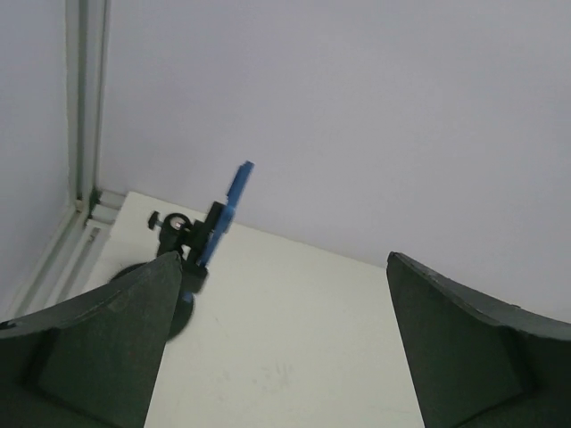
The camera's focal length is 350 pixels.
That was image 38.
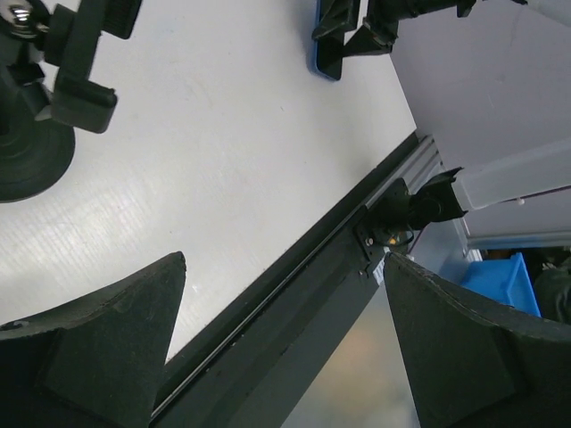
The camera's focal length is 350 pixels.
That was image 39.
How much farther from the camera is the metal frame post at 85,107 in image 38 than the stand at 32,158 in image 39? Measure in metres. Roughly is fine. 0.16 m
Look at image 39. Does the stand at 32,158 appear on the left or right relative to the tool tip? left
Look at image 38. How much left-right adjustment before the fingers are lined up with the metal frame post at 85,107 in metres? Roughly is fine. 0.26 m left
